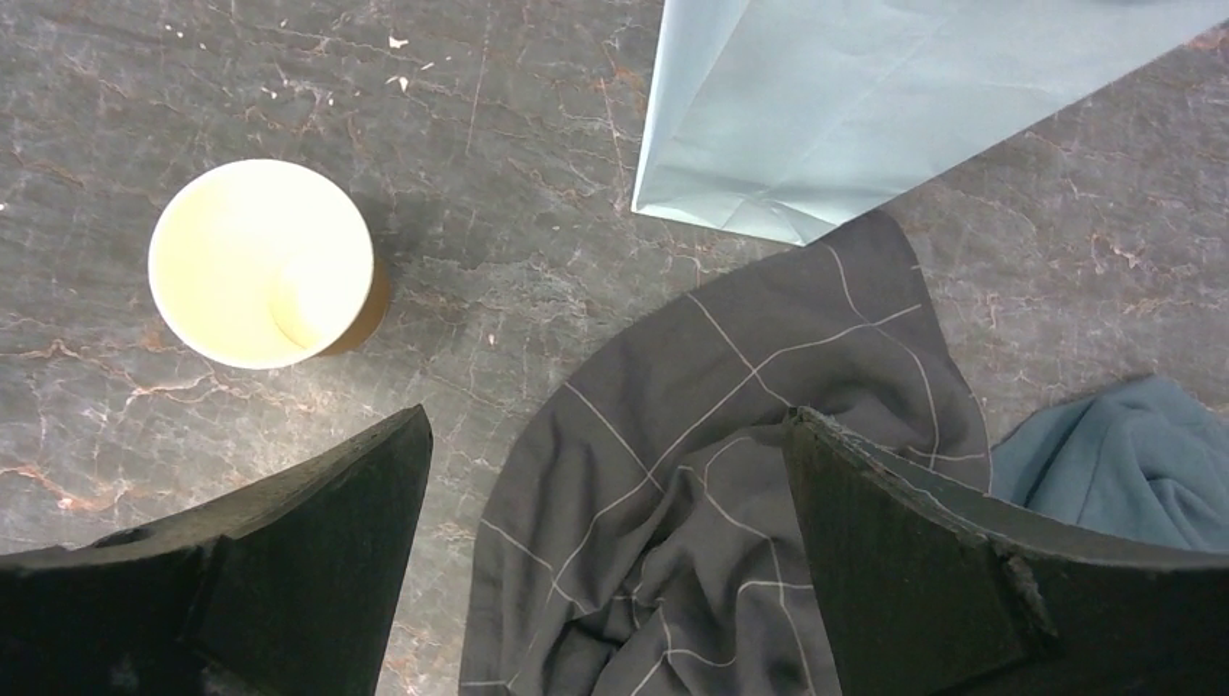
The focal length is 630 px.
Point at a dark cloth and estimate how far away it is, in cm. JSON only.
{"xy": [726, 508], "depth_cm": 29.9}
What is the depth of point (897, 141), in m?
0.241
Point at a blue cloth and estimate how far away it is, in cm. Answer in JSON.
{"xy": [1116, 451], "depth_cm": 35.1}
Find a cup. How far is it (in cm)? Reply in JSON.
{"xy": [263, 261], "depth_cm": 31.9}
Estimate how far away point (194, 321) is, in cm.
25.8
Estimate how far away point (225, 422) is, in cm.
33.7
